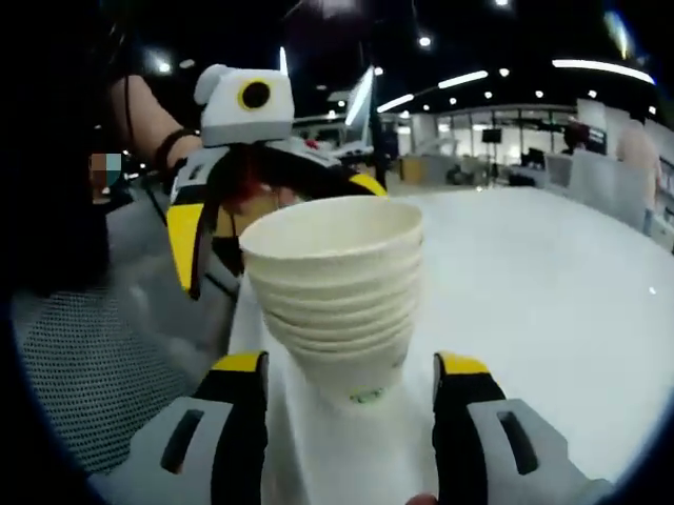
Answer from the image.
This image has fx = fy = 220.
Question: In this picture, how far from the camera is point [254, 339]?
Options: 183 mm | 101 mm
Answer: 183 mm

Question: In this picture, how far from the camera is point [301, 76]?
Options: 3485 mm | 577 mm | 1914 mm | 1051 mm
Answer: 3485 mm

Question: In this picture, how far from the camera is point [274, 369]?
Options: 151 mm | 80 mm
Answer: 151 mm

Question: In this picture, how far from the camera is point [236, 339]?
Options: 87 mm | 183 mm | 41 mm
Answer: 183 mm

